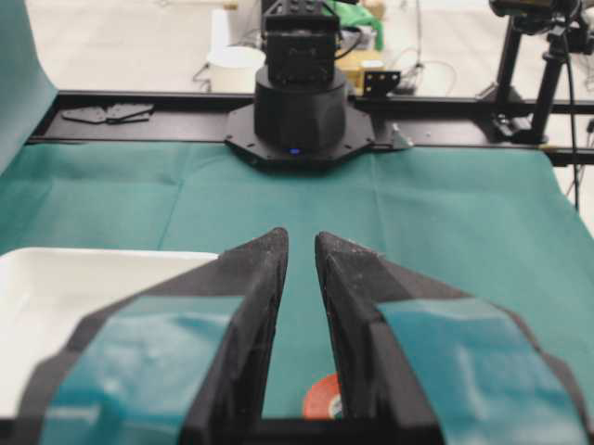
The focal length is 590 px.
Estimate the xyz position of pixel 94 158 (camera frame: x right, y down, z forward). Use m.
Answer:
(-0.265, -0.083, 0.812)

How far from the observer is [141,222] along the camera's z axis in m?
0.677

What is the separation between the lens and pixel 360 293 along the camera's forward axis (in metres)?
0.097

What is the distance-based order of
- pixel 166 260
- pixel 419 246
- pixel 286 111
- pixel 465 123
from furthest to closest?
pixel 465 123 → pixel 286 111 → pixel 419 246 → pixel 166 260

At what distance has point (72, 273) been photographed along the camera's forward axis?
54.7 cm

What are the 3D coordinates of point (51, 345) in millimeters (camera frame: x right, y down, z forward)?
(-202, 109, 505)

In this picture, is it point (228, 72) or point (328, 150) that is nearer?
point (328, 150)

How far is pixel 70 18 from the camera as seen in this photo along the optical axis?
4.055 m

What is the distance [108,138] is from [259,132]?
227 millimetres

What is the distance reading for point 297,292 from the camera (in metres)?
0.134

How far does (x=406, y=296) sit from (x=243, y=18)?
3.528 meters

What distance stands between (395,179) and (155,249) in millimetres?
325

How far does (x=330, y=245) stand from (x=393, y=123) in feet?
2.715

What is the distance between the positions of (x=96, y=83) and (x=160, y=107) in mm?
2239

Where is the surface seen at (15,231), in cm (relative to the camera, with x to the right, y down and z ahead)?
(-30.4, 1.4, 65.9)

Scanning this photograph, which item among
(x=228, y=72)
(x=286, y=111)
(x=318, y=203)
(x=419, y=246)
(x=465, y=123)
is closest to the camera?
(x=419, y=246)

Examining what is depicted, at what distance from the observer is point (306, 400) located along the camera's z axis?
1.444 ft

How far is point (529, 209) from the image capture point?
71.0 cm

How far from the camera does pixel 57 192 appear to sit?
731 mm

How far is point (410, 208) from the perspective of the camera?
2.332 feet

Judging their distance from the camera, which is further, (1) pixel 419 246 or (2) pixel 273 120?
(2) pixel 273 120

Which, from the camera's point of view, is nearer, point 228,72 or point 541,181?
point 541,181

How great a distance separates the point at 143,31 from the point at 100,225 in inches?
135.72
